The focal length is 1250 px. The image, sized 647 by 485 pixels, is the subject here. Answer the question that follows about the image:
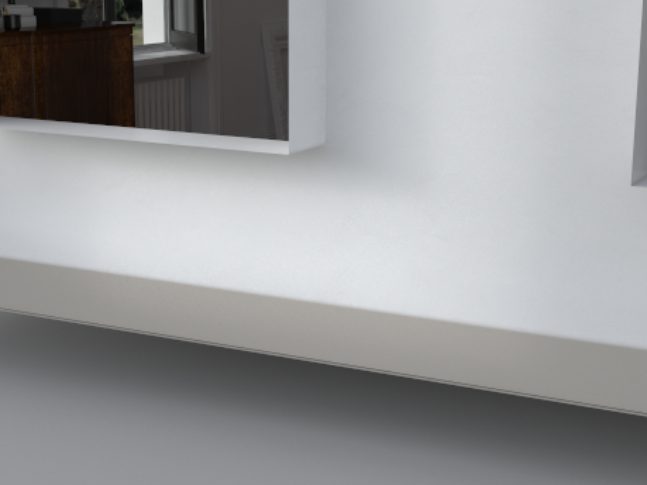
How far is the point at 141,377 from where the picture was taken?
6079 millimetres

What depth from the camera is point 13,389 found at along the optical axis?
19.4 feet

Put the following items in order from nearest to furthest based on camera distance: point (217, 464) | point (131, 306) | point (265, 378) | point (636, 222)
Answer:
point (636, 222) < point (217, 464) < point (131, 306) < point (265, 378)

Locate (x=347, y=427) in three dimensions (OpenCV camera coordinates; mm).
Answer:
(105, 807, 5431)

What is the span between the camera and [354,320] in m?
4.99

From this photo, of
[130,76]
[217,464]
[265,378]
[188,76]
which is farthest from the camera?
[188,76]

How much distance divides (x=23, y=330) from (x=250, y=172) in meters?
2.31

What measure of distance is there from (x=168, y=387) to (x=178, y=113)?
3411 millimetres

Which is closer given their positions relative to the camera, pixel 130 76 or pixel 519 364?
pixel 519 364

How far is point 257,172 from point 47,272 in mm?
1215

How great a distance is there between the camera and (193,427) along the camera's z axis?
5.44 m

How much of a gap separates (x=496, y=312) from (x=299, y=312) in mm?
851

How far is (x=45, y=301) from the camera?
570 centimetres

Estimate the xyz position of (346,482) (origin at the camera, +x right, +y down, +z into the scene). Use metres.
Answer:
(0.09, 0.94, 4.87)

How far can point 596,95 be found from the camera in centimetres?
436

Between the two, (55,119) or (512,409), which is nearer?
(512,409)

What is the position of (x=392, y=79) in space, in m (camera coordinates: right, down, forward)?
(0.26, -0.61, 4.71)

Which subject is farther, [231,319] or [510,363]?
[231,319]

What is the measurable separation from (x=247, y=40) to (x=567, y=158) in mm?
5342

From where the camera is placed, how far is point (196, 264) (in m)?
5.28

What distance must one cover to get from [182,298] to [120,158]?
647mm

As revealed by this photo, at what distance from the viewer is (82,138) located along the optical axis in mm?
5424

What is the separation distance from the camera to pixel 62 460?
509 cm
